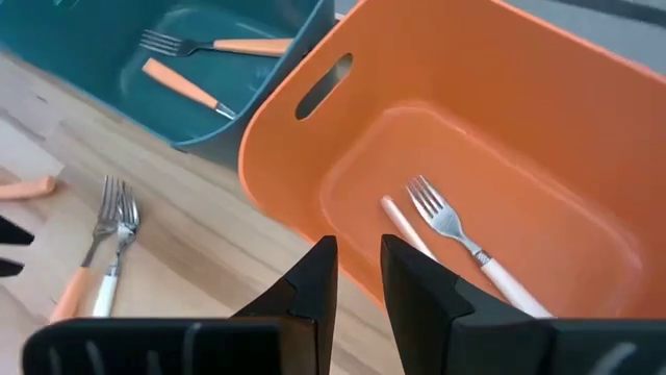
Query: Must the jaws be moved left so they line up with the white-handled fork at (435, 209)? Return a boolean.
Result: False
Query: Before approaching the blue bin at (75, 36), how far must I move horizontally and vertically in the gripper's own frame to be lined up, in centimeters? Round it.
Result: Aligning the claw with the blue bin at (75, 36) in the end effector's frame takes 27 centimeters left and 8 centimeters up.
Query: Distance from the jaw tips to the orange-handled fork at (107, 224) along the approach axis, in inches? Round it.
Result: About 9 inches.
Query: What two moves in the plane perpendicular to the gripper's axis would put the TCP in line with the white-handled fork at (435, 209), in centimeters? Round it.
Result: Aligning the claw with the white-handled fork at (435, 209) in the end effector's frame takes 8 centimeters right and 6 centimeters down.
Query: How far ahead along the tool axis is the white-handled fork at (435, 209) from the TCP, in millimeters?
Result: Something like 164 millimeters.
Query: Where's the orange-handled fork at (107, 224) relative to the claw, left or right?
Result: Easy: left.
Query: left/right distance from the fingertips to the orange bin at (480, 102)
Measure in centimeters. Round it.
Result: I'd say 11 centimeters right.
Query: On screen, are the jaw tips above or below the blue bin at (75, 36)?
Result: In the 2D image, the jaw tips are below the blue bin at (75, 36).
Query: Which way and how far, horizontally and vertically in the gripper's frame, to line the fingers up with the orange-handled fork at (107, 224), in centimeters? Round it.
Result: Move the gripper 24 centimeters left and 10 centimeters down.
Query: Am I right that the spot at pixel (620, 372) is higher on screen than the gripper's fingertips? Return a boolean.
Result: False.
